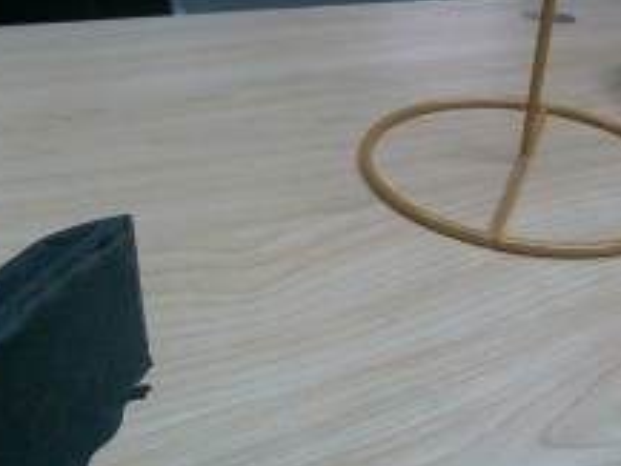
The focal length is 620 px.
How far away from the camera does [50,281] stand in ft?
0.241

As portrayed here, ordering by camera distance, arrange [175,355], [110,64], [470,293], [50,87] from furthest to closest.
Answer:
1. [110,64]
2. [50,87]
3. [470,293]
4. [175,355]

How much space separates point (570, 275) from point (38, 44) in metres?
0.411

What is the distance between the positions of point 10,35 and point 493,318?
438mm

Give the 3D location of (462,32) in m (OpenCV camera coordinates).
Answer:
(0.126, -0.166, 0.502)

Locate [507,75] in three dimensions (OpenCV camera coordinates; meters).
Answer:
(0.137, -0.109, 0.416)

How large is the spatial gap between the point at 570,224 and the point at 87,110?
267 mm

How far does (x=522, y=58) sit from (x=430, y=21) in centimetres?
11.5

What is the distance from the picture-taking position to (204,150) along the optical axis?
318 millimetres

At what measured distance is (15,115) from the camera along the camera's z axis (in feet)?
1.167

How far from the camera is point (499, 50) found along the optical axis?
0.463m

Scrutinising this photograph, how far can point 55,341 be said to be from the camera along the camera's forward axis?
0.235 ft

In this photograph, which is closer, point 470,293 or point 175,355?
point 175,355

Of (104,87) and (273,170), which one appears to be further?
(104,87)

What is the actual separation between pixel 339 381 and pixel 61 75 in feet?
1.035

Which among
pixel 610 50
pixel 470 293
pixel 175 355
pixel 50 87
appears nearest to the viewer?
pixel 175 355

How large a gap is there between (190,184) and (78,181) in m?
0.050

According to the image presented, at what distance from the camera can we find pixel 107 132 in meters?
0.336

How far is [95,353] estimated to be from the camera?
79mm

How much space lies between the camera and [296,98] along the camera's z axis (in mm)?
378

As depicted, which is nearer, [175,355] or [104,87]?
[175,355]

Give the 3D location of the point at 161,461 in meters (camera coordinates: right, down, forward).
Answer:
(-0.037, 0.059, 0.165)

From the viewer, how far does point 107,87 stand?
39.6 centimetres
